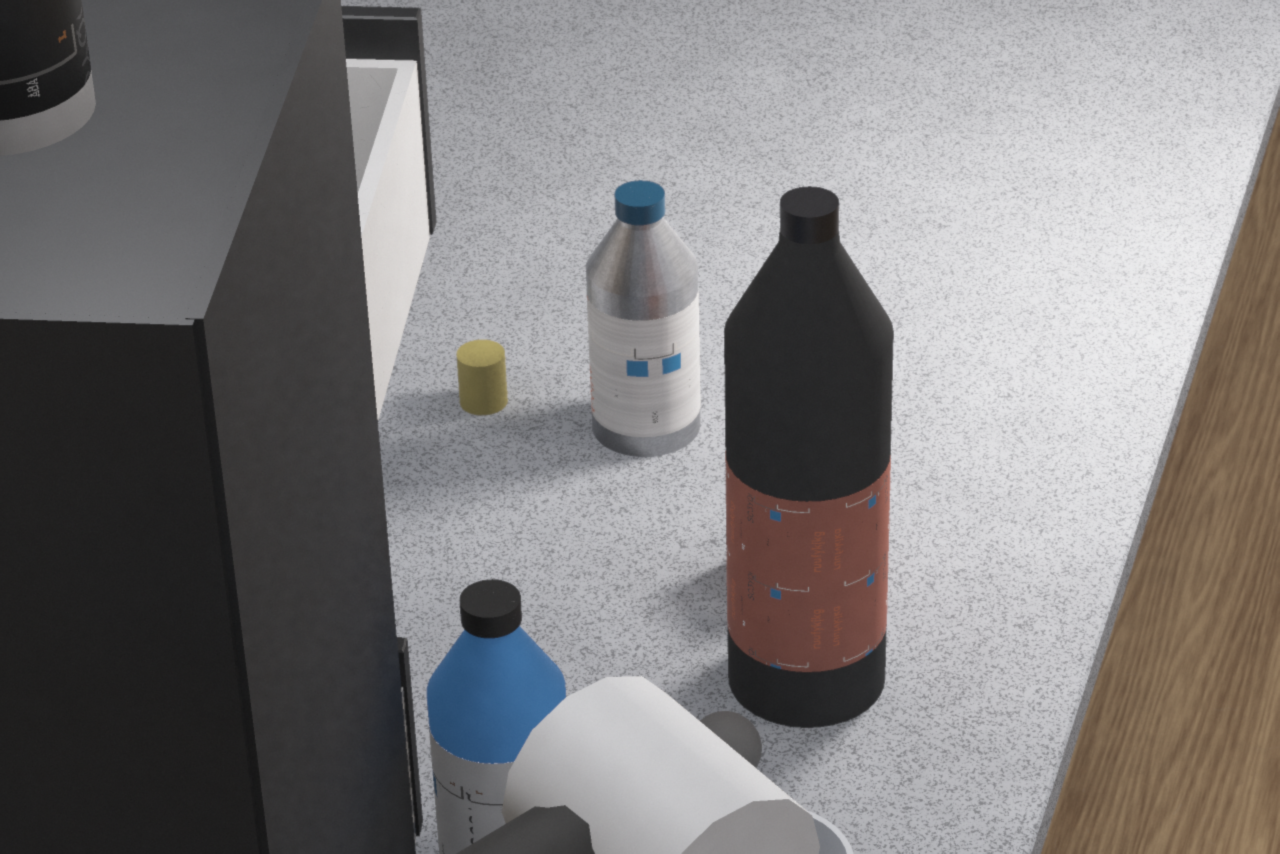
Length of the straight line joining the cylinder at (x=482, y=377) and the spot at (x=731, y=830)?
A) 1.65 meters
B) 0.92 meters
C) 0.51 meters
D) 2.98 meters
B) 0.92 meters
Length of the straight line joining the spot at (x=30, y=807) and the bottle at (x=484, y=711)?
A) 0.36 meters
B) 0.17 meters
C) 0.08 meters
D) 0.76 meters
A) 0.36 meters
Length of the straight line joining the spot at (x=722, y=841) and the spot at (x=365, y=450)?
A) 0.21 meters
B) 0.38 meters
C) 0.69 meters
B) 0.38 meters
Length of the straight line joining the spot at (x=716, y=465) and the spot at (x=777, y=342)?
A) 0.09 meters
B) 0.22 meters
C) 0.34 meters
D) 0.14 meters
C) 0.34 meters
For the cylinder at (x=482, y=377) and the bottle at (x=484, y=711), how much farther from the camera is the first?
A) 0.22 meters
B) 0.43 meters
B) 0.43 meters
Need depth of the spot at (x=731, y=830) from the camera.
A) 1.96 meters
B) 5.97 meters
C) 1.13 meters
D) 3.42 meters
C) 1.13 meters
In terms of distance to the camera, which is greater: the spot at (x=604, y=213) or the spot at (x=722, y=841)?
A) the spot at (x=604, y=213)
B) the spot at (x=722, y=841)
A) the spot at (x=604, y=213)
